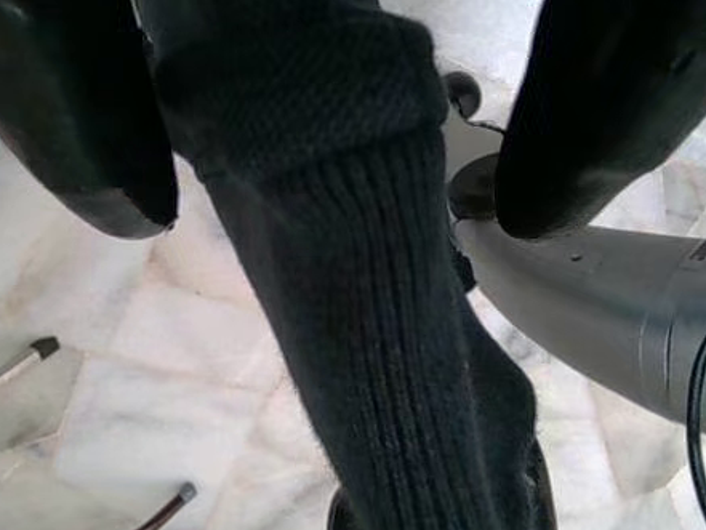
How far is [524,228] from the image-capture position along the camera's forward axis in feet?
0.364

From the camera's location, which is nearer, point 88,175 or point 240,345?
point 88,175

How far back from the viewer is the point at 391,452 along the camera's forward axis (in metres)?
0.073

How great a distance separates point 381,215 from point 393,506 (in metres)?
0.034

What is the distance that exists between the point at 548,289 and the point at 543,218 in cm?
27.5

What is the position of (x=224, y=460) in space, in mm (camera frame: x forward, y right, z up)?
(1024, -208, -316)

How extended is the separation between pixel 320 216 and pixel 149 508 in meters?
1.110

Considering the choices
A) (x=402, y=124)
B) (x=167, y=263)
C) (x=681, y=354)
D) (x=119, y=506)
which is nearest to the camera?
(x=402, y=124)

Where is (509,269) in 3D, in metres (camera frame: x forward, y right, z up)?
(0.395, 0.093, -0.003)

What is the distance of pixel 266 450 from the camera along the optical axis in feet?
3.386

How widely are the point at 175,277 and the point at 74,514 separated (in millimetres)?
476

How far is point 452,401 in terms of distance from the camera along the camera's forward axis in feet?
0.242

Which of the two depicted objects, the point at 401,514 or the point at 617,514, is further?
the point at 617,514

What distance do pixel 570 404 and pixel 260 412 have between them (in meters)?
0.505

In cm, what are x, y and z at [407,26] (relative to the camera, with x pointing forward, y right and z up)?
(7.1, 0.6, 2.6)

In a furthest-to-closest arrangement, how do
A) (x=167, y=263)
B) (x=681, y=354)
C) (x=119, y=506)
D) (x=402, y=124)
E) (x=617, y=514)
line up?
(x=617, y=514)
(x=119, y=506)
(x=167, y=263)
(x=681, y=354)
(x=402, y=124)

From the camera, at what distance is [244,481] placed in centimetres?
105.1

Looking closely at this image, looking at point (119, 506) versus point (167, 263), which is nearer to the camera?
point (167, 263)

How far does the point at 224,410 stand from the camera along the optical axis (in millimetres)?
981

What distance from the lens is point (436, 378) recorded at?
7.3cm

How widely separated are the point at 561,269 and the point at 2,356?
818 mm

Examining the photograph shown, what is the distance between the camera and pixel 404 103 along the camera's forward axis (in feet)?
0.223

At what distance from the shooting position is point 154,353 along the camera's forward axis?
0.917 metres
